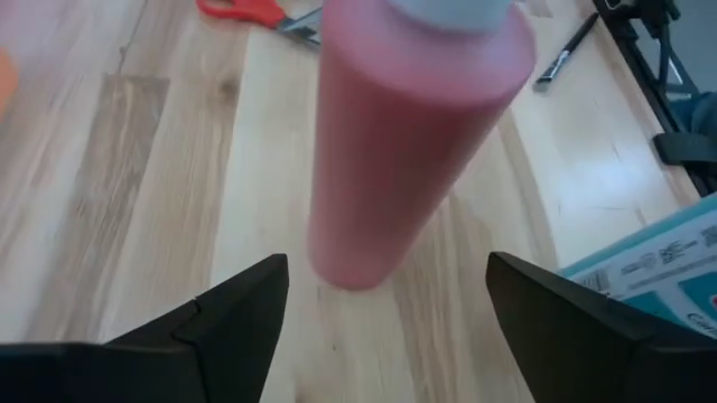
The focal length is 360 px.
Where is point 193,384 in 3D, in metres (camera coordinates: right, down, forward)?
(-0.026, 0.028, 0.056)

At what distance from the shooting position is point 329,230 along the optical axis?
138 mm

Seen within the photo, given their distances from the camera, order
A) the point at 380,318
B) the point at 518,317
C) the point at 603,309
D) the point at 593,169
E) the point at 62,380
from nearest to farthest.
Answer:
the point at 62,380, the point at 603,309, the point at 518,317, the point at 380,318, the point at 593,169

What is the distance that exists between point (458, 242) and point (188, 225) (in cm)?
15.0

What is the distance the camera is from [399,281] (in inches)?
7.68

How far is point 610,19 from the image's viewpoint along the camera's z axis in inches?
13.30

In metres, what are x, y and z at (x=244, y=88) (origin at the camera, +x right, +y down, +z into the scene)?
(-0.077, -0.078, 0.241)

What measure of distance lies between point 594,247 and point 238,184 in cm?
21.8

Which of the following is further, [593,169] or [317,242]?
[593,169]

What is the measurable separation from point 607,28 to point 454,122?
36.7 centimetres

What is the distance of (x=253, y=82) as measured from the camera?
9.67 inches

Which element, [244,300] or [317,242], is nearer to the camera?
[244,300]

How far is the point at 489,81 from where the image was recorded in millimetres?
74

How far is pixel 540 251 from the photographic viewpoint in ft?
0.71

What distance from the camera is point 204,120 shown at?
0.739ft

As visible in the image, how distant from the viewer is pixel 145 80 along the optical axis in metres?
0.23

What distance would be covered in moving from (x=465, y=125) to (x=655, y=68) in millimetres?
348
